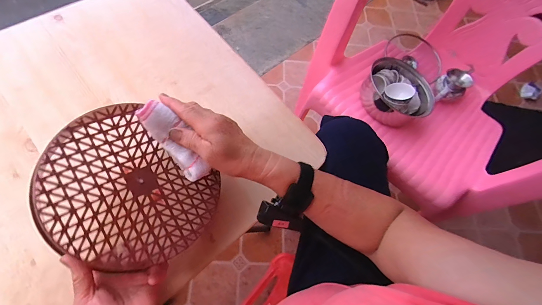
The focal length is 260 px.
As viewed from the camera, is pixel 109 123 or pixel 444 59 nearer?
pixel 109 123

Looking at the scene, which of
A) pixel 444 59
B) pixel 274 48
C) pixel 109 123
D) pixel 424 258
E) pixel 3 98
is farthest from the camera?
pixel 274 48

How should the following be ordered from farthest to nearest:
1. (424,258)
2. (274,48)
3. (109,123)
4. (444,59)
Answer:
(274,48)
(444,59)
(109,123)
(424,258)

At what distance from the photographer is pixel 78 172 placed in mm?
297

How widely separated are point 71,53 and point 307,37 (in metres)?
0.976

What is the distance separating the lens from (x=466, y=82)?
2.190ft

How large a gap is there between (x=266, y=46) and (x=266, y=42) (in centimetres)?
1.7

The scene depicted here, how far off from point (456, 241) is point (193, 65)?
50.1 centimetres

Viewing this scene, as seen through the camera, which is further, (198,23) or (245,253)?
(245,253)

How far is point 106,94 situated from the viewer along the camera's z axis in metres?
0.480

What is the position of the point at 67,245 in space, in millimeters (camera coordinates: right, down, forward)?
(-216, 99, 282)

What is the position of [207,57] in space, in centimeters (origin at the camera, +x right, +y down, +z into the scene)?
(-12.8, -19.2, 53.4)

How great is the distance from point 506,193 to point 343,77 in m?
0.435

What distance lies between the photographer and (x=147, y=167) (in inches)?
13.20

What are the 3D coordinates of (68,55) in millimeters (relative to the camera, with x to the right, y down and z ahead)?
(-382, -184, 500)

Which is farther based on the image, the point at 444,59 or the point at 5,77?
the point at 444,59

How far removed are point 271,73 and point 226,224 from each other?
0.873m

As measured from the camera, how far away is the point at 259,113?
1.654ft

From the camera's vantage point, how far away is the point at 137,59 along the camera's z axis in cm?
51.0

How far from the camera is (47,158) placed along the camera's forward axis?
11.26 inches

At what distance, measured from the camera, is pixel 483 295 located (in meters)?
0.223

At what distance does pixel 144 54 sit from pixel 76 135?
273 millimetres

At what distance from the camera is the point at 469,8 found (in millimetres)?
613
